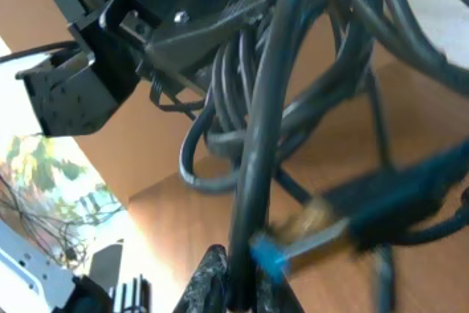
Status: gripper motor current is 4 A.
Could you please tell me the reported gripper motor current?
4 A
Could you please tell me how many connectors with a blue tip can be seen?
One
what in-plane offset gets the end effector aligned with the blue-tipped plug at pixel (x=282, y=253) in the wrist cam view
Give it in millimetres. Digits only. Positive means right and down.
(8, -11)
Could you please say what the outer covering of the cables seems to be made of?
Plastic or rubber
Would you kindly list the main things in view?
Black cables, a blue-tipped connector, a brown surface, black mechanical parts
